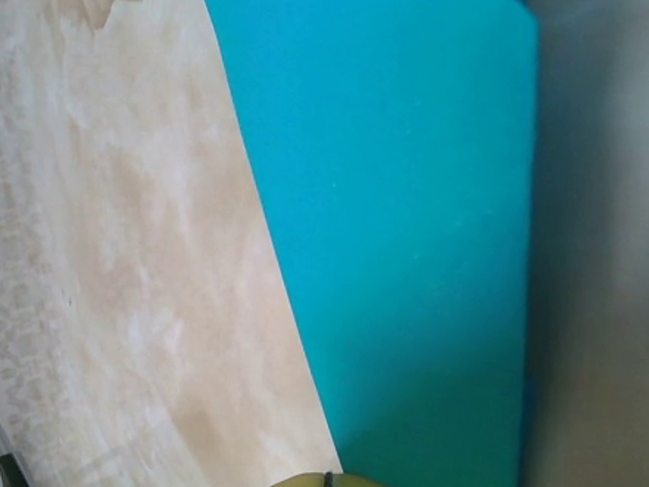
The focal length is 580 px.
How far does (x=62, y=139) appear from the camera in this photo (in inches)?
7.69

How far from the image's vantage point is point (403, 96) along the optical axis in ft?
0.221

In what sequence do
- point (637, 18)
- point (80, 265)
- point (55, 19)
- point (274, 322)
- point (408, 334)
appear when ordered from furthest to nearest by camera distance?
point (80, 265), point (55, 19), point (274, 322), point (408, 334), point (637, 18)

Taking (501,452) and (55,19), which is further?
(55,19)

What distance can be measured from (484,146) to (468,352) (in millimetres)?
24

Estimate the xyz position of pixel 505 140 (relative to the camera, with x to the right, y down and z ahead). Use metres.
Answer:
(0.018, -0.010, 0.059)

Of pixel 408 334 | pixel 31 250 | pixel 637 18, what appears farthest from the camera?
pixel 31 250

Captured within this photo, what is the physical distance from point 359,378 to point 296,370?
0.074 feet

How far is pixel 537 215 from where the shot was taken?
0.198 ft

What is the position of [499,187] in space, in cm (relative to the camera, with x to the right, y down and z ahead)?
(1.8, -0.6, 6.1)

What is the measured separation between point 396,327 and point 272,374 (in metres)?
0.041

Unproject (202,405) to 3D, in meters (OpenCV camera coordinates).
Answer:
(-0.030, 0.039, 0.138)

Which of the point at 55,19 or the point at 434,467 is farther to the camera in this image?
the point at 55,19

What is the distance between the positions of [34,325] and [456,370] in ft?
0.906

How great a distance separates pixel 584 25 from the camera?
0.054 m

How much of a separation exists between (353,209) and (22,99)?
0.665 ft

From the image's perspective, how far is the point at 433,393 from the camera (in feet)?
0.236

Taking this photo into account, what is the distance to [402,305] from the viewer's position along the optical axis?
7.3 centimetres

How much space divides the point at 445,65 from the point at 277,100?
0.030m

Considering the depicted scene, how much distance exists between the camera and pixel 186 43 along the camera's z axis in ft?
0.382

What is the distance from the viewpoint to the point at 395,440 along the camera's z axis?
7.9cm

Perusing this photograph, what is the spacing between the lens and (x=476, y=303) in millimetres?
65

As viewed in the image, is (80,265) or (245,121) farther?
(80,265)
